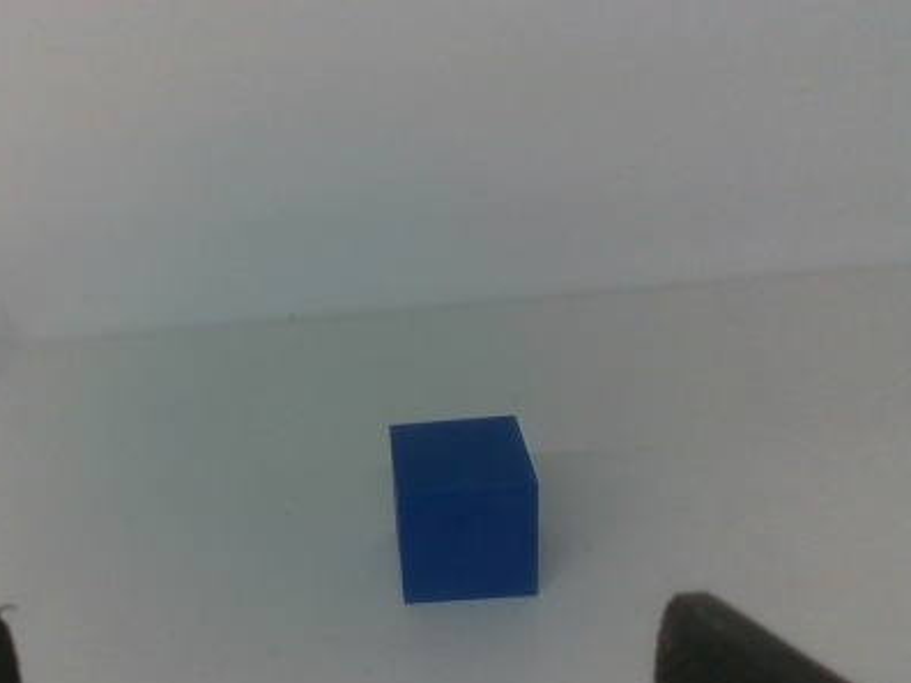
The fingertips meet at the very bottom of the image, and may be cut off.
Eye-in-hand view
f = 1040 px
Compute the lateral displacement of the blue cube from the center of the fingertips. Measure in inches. 2.1 inches right
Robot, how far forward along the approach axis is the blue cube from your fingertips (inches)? Approx. 9.2 inches
